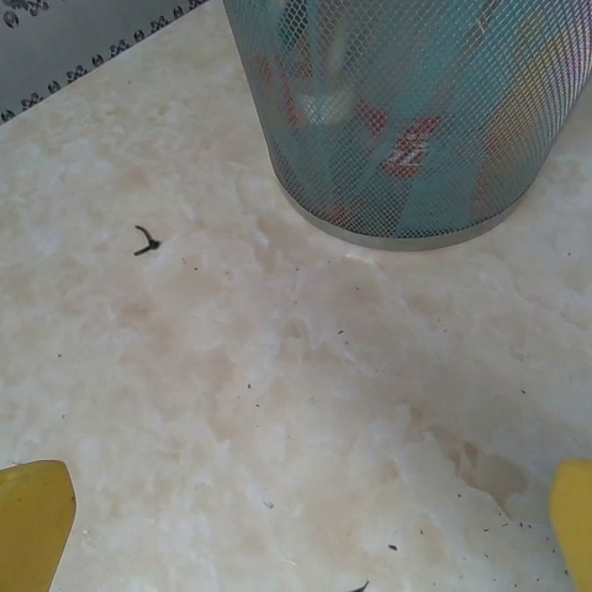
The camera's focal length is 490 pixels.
Robot self-check: advance 20 inches in gripper direction; still short of the bin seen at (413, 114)?
Answer: No.
Identify whether the bin is left or right of the gripper in the image. Reply in plain English.
Answer: In this image, the bin sits on the gripper's right.
